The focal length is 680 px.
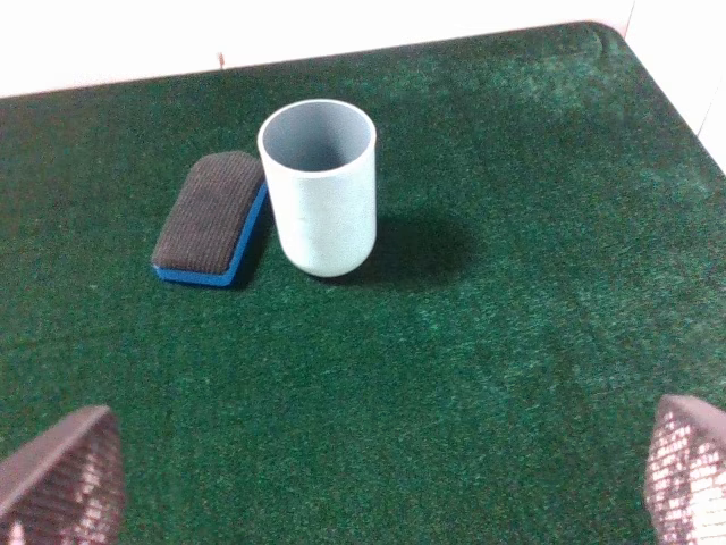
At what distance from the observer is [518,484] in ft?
1.256

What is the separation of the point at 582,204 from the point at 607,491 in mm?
225

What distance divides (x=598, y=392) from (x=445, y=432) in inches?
3.86

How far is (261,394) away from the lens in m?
0.423

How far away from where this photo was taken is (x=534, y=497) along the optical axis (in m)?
0.378

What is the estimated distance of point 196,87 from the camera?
633mm

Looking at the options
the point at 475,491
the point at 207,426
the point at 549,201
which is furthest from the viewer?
the point at 549,201

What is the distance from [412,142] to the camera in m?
0.574

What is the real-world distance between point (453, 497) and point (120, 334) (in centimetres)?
23.9

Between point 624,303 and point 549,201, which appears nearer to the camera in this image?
point 624,303

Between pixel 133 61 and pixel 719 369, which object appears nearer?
pixel 719 369

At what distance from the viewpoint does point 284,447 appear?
1.314 ft

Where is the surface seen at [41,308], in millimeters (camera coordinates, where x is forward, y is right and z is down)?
(473, -218, 21)

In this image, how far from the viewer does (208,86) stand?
0.634 meters

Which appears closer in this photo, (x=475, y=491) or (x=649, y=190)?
(x=475, y=491)

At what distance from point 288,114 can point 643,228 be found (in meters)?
0.269

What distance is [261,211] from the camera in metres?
0.525

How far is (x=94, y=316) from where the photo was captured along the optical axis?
46.7 cm

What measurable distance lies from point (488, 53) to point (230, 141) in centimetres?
26.0

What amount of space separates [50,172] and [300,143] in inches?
9.38

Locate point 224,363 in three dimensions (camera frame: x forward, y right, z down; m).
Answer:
(0.439, -0.087, 0.056)

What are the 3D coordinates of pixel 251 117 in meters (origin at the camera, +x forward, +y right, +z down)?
(0.602, -0.096, -0.140)

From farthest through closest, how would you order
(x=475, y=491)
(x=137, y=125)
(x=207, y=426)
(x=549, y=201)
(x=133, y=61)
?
(x=133, y=61) → (x=137, y=125) → (x=549, y=201) → (x=207, y=426) → (x=475, y=491)
